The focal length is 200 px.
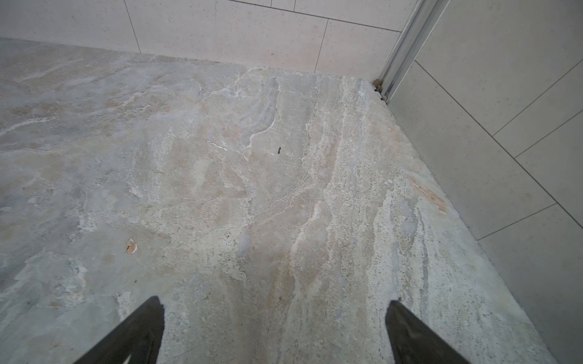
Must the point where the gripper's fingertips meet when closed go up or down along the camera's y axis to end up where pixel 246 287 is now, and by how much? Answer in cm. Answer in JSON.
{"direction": "down", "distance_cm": 2.1}

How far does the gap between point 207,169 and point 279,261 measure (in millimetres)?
117

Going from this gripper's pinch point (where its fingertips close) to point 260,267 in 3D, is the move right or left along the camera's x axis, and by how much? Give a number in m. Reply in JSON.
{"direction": "left", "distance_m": 0.021}

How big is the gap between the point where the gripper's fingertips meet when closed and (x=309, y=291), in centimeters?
7.8

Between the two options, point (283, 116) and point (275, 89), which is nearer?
point (283, 116)

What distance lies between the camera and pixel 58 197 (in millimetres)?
175

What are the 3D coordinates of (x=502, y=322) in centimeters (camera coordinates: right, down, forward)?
(19.1, 10.9, 17.8)

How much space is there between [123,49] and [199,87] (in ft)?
0.494

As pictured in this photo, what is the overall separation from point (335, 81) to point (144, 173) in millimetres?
342

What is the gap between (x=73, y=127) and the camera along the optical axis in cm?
22.0

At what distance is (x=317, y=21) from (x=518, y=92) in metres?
0.286

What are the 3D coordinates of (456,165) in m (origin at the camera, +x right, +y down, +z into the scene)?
(0.260, -0.033, 0.309)

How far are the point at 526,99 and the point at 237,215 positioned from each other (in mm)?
347

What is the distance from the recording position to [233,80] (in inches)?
12.70

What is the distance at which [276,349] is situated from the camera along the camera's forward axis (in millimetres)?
141

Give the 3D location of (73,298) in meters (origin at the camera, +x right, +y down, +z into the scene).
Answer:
(-0.144, 0.070, 0.139)

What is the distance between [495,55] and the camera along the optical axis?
0.861ft

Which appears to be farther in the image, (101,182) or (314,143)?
(314,143)

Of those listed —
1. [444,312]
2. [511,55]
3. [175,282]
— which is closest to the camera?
[175,282]

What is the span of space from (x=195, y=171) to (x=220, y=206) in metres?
0.049

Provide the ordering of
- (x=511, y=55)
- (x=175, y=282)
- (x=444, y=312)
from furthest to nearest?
1. (x=511, y=55)
2. (x=444, y=312)
3. (x=175, y=282)

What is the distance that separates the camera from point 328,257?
0.184m

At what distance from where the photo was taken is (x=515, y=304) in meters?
0.189

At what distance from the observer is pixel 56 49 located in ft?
0.979

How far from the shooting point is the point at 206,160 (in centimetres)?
22.3

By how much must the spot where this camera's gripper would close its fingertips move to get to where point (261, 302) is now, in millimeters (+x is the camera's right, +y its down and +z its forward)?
(-18, 31, 60)

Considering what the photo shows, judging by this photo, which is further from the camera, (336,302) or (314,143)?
(314,143)
